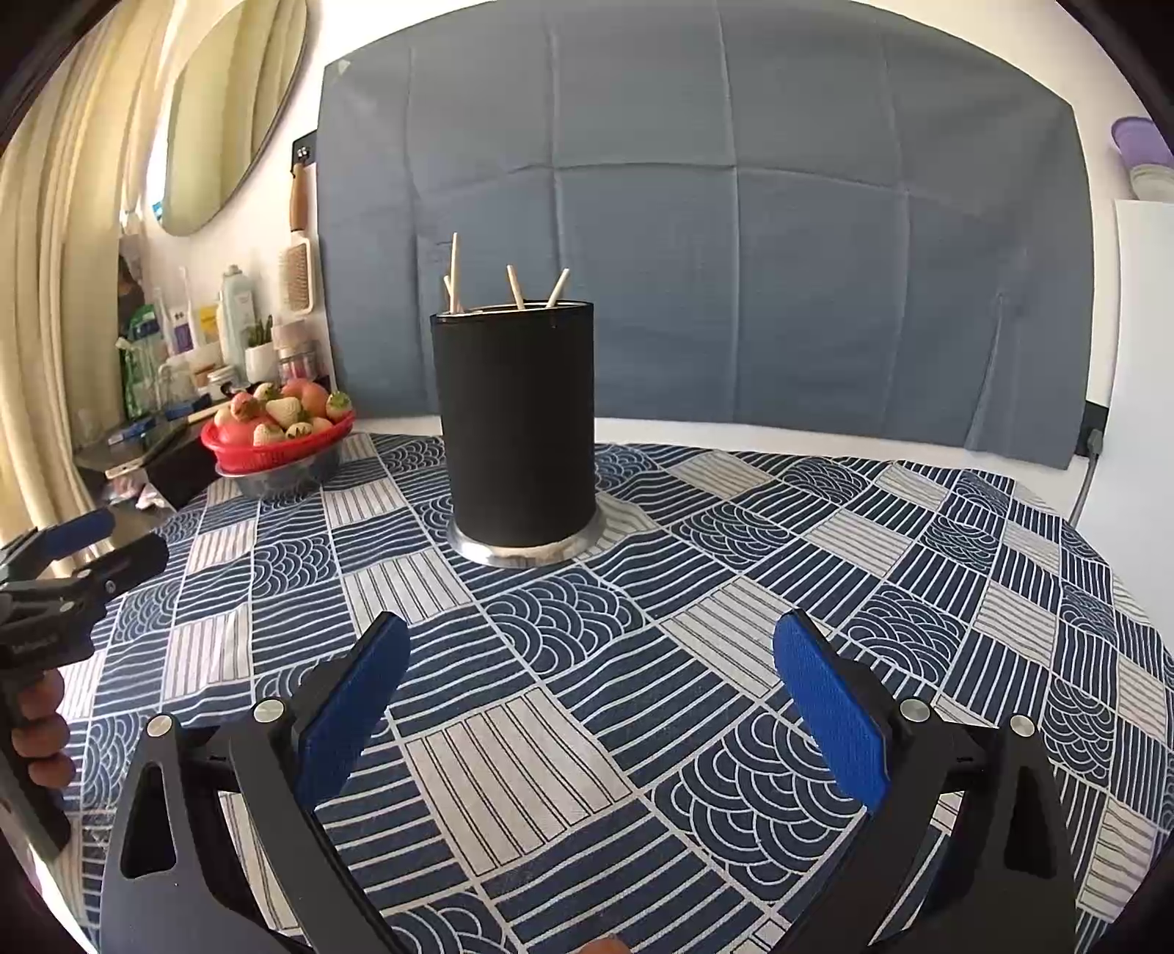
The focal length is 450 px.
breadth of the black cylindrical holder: 0.096 meters
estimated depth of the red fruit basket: 0.328 meters
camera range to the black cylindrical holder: 0.248 meters
